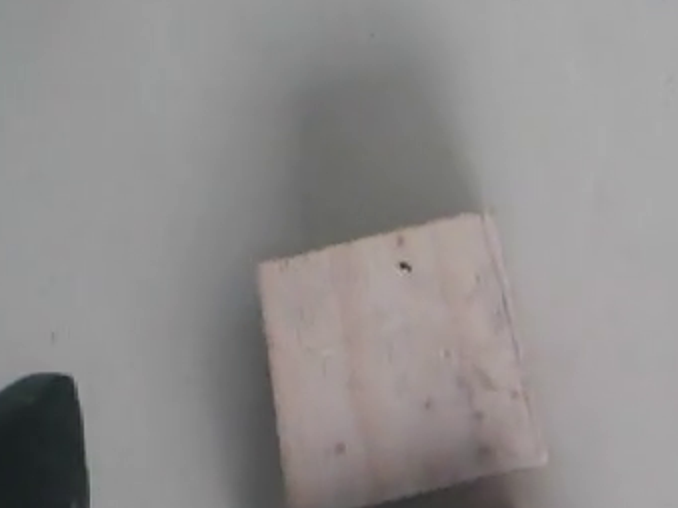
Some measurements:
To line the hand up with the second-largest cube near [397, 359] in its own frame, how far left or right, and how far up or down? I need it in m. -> left by 0.011 meters and down by 0.050 meters
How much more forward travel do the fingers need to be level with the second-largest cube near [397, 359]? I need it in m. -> approximately 0.100 meters
